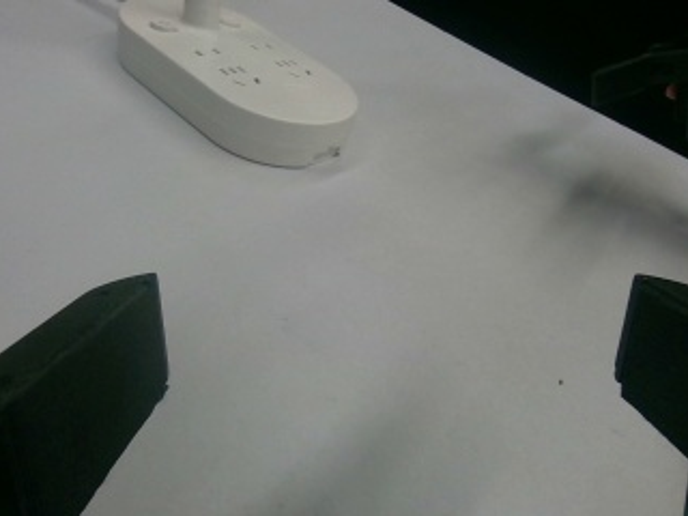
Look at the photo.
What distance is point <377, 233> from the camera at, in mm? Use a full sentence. The camera is separated from point <377, 233> by 256 mm.
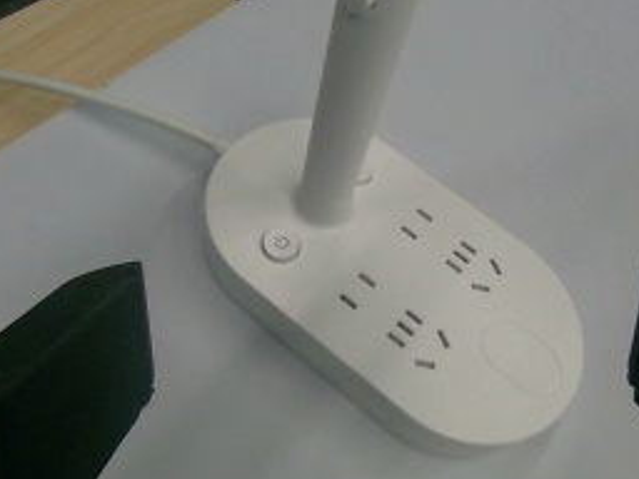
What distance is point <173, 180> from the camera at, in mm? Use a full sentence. The camera is separated from point <173, 180> by 269 mm.
